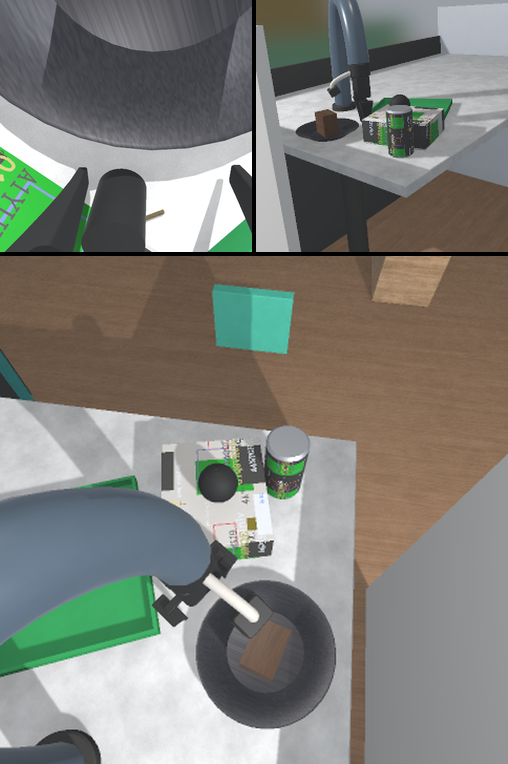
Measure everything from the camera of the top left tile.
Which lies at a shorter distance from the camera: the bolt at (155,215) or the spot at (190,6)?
the spot at (190,6)
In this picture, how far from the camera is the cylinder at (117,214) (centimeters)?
11.4cm
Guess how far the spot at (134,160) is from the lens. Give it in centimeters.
14.4cm
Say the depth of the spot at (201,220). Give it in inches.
6.3in
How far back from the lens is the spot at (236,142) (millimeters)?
133mm
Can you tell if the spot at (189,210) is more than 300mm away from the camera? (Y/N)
N
